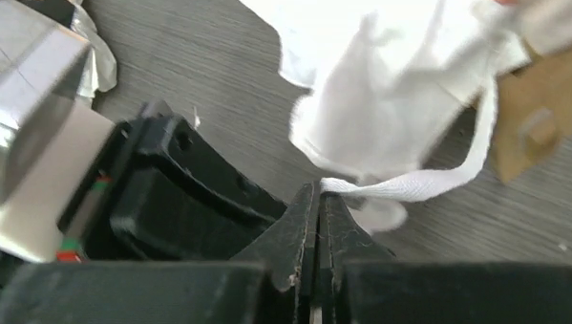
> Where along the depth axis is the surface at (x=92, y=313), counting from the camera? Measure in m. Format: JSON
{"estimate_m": 0.034}
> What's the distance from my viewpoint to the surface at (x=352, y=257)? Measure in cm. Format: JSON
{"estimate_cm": 8.4}
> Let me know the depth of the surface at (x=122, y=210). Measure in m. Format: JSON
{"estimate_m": 0.137}
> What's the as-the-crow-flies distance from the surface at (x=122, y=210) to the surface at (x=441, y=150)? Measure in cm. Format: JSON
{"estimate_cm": 17.8}
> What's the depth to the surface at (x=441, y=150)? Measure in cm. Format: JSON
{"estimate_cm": 23.8}
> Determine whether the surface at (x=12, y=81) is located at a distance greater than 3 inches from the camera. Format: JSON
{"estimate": true}
